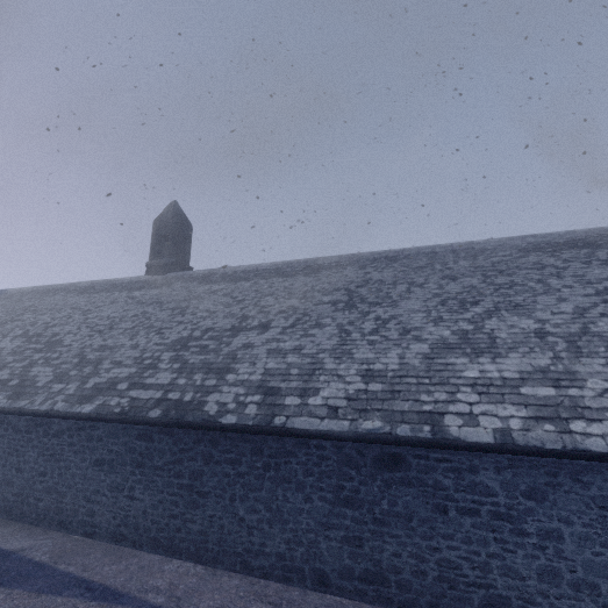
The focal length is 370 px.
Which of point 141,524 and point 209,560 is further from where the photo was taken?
point 141,524

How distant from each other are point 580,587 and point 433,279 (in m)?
7.99

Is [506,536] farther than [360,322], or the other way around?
[360,322]

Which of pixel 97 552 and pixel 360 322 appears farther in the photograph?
pixel 360 322

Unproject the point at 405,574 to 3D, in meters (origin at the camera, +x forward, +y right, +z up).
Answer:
(6.41, 1.74, -4.71)

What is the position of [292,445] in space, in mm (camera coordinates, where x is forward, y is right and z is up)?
(7494, -254, -2915)

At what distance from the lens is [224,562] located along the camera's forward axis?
7.32 metres

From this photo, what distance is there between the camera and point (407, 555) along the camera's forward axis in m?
6.47

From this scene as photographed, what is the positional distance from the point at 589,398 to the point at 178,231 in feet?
54.9

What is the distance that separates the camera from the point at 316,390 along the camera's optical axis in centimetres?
831

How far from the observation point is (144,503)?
815cm

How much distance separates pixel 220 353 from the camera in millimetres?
10360

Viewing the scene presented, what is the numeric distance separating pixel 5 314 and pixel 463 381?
2034cm

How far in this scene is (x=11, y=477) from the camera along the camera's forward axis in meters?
9.50

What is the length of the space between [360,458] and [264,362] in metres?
3.60

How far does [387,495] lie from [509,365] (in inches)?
145

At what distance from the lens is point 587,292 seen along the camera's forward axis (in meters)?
9.68

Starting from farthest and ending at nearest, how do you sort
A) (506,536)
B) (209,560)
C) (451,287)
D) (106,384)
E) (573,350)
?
(451,287) > (106,384) > (573,350) > (209,560) > (506,536)

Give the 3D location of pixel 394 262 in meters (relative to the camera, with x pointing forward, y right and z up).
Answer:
(13.92, 3.25, 1.49)

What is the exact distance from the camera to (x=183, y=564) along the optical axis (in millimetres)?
7409

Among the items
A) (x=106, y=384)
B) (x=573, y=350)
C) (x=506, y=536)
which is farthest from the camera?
(x=106, y=384)

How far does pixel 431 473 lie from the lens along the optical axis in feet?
21.9

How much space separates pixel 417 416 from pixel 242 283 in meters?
9.86
